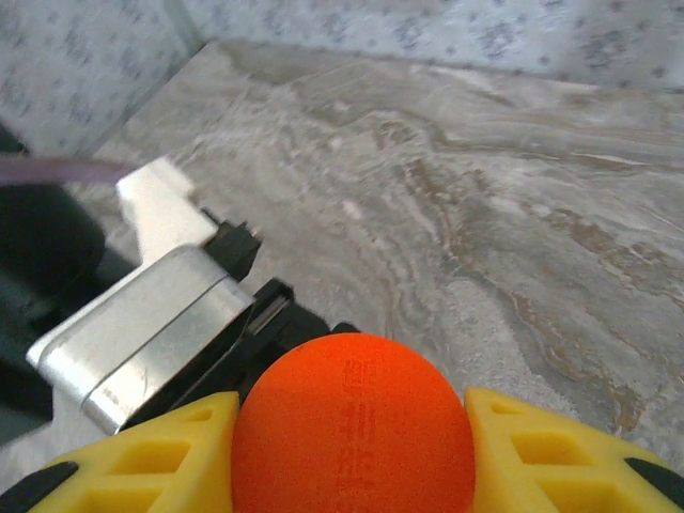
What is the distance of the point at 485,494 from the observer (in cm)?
7.0

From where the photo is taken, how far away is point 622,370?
0.306m

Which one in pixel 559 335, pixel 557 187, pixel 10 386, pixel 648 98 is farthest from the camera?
pixel 648 98

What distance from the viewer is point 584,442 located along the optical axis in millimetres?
70

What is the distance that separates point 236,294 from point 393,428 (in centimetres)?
4.7

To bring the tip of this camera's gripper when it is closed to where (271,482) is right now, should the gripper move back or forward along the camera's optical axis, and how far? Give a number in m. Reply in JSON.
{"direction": "back", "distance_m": 0.021}

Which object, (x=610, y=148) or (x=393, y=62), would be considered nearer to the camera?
(x=610, y=148)

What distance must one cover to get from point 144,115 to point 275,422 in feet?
2.285

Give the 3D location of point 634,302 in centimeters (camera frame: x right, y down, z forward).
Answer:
(23.2, 3.7, 33.0)

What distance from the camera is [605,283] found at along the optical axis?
34.4 centimetres

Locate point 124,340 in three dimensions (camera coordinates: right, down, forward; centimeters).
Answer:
(-4.6, 1.8, 8.7)

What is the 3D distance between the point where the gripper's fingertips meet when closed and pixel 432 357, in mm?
265

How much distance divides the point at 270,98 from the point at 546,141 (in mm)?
373

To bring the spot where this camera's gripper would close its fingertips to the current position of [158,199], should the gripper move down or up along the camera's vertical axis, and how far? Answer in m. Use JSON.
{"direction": "up", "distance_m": 0.051}

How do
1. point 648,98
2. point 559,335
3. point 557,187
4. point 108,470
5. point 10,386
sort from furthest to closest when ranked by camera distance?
point 648,98, point 557,187, point 559,335, point 10,386, point 108,470

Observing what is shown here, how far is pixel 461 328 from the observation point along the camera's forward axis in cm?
35.2

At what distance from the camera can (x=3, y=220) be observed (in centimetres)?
13.6

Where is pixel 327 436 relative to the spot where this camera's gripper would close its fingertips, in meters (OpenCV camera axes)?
(-0.004, -0.003, -0.018)

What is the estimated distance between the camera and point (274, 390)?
0.261 ft

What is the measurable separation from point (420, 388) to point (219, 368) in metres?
0.091

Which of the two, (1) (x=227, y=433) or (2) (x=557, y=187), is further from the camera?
(2) (x=557, y=187)

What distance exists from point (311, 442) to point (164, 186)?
3.16 inches

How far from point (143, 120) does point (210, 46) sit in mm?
195

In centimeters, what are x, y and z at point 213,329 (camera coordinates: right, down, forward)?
(-2.9, 1.6, 9.4)

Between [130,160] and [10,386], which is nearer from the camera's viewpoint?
[10,386]

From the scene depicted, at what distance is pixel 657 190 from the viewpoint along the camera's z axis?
38.0 cm

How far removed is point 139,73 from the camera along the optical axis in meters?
0.714
